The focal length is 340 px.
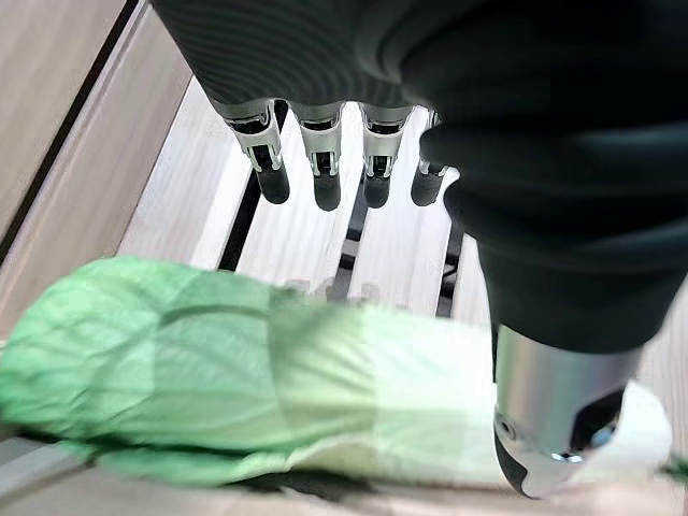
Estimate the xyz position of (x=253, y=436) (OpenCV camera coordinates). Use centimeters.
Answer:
(-4.1, 6.7, 14.2)

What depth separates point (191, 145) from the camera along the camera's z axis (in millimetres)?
243

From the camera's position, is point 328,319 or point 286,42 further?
point 328,319

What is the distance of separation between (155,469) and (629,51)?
180 millimetres

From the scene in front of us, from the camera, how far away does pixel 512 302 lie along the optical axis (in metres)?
0.065

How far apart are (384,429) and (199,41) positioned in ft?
0.448

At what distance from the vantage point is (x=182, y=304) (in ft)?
0.521

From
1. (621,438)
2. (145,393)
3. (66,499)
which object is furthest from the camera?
(621,438)

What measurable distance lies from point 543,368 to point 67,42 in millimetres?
215

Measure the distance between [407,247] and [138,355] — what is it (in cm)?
18.4

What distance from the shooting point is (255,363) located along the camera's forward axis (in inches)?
5.99

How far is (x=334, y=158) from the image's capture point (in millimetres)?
156

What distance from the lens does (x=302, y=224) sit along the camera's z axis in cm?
24.9

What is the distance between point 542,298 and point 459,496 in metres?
0.127

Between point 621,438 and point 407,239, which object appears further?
point 407,239

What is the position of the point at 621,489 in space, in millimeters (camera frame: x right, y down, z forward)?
(155, 121, 194)

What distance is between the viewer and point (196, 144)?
0.801 ft

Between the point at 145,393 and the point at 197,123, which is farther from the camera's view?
the point at 197,123

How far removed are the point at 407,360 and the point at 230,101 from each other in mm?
126

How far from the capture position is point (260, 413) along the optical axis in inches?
5.70

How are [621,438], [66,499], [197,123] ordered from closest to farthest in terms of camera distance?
[66,499] < [621,438] < [197,123]

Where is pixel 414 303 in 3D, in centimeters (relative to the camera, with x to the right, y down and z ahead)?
(4.7, 1.9, 25.2)

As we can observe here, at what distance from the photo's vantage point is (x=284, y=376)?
151mm
